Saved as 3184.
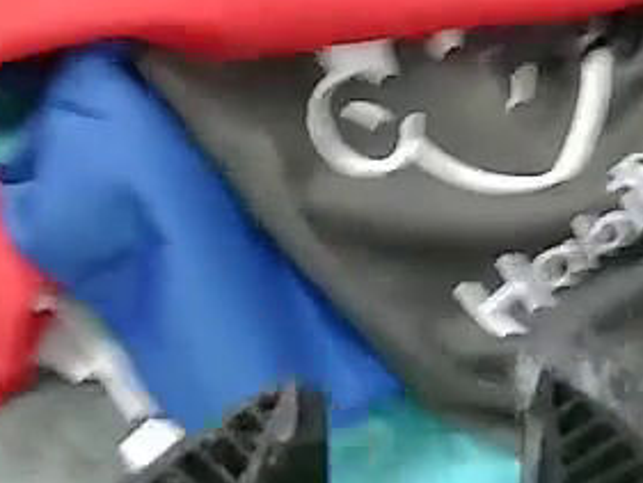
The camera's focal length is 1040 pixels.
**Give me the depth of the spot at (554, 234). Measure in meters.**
approx. 0.270 metres

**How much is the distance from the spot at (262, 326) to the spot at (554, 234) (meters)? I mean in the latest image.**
approx. 0.084 metres

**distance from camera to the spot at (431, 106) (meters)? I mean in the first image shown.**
approx. 0.275 metres

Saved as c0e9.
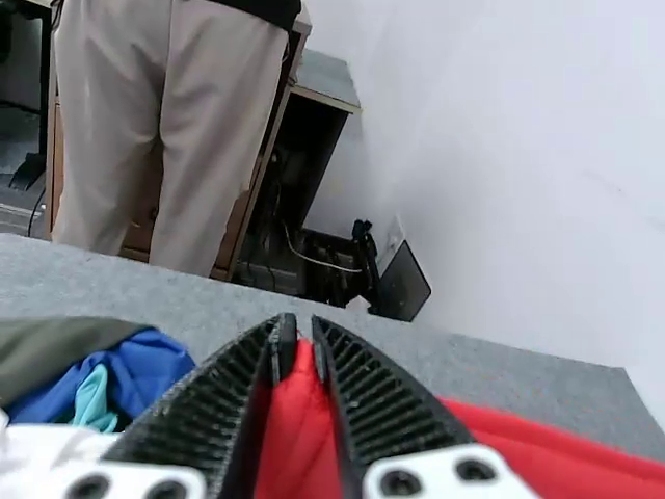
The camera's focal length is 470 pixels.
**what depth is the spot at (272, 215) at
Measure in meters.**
approx. 1.692 metres

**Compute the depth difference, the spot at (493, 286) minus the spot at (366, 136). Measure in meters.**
approx. -0.680 metres

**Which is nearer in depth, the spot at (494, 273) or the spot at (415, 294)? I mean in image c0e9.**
the spot at (494, 273)

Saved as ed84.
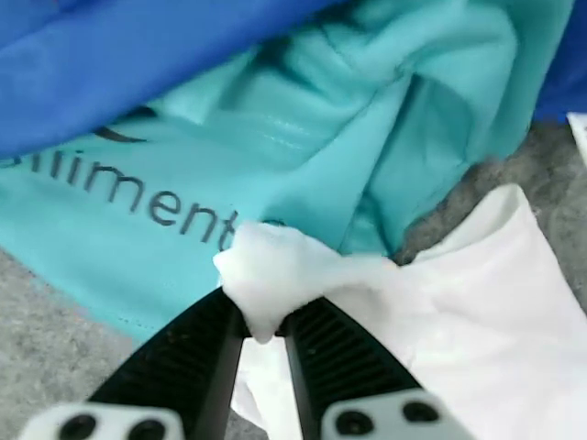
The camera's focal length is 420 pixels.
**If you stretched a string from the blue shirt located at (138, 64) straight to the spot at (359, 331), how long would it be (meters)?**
approx. 0.080 metres

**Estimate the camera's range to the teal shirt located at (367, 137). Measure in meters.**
approx. 0.122 metres

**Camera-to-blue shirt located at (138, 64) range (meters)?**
approx. 0.093 metres

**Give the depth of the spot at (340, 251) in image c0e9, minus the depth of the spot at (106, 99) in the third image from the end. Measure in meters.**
1.536 metres

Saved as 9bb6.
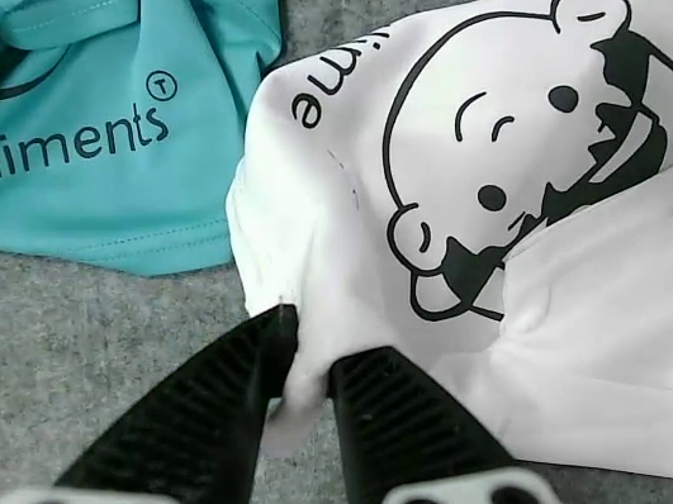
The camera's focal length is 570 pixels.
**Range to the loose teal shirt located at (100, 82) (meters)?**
approx. 0.231 metres

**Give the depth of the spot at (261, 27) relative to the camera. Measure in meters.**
approx. 0.227 metres

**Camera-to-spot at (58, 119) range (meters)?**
approx. 0.235 metres

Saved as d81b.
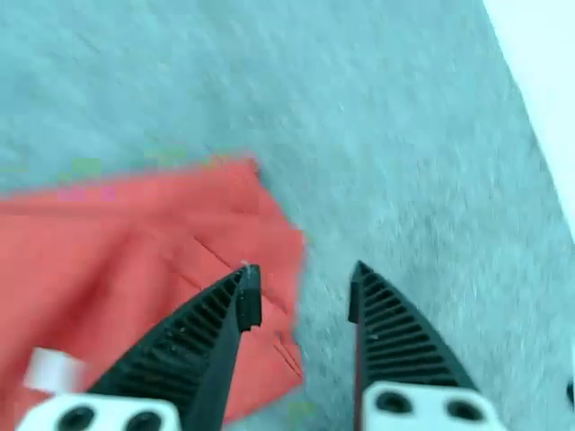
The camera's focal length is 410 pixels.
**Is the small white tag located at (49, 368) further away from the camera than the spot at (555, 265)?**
no

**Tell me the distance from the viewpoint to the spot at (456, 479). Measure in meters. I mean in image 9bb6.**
approx. 0.083 metres

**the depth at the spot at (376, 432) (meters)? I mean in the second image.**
approx. 0.086 metres

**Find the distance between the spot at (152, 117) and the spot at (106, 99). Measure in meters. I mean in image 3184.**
approx. 0.011 metres

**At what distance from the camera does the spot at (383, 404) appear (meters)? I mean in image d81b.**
approx. 0.074 metres

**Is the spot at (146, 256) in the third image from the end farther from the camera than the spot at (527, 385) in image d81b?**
no

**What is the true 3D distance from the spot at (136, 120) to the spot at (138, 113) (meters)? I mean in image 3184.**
approx. 0.002 metres

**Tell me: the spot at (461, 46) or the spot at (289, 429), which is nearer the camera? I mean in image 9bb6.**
the spot at (289, 429)

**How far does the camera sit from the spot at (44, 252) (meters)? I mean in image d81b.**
approx. 0.209 metres

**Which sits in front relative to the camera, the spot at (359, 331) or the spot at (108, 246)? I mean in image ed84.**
the spot at (359, 331)

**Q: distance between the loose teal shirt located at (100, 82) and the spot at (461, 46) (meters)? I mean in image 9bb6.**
approx. 0.144 metres

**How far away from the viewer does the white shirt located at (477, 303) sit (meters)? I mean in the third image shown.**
approx. 0.149 metres

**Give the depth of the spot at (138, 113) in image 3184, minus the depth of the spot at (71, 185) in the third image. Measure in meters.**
0.095 metres

